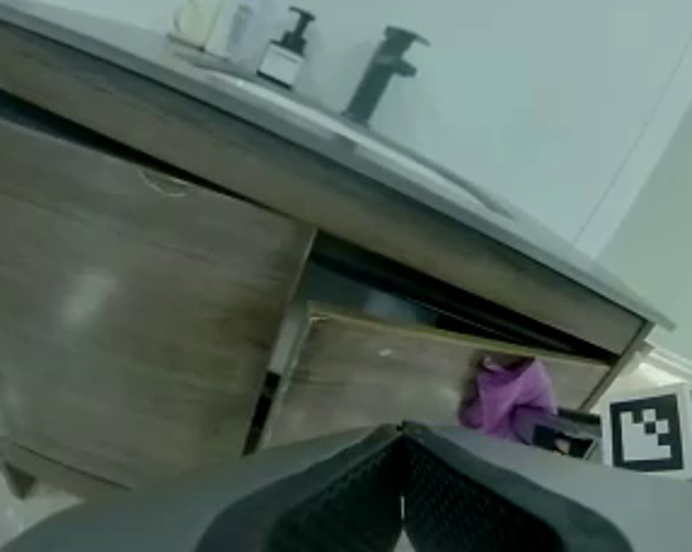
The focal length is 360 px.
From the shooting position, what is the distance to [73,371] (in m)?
0.359

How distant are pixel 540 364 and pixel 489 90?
0.569m

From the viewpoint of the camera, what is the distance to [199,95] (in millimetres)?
232

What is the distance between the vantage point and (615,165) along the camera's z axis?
0.709 meters

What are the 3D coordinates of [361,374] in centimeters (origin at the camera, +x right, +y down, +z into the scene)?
(1.3, 8.6, 31.6)

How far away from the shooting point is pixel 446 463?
0.087m

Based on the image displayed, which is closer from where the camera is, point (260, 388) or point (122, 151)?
point (122, 151)

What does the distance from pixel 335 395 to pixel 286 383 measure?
4.6 centimetres

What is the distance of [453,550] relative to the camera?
3.33 inches

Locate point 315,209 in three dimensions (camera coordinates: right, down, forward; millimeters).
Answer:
(-24, -51, 280)

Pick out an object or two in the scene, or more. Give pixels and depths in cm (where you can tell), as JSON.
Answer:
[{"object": "cloth", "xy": [511, 395], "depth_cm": 33.9}, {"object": "faucet", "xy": [385, 69]}]

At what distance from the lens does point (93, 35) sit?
21.6 cm

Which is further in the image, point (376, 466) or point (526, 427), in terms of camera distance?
point (526, 427)

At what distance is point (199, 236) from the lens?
29.2 cm

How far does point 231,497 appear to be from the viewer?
0.244 feet

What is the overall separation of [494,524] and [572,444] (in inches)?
10.46

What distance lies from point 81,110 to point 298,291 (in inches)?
9.17

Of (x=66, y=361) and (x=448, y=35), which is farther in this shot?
(x=448, y=35)
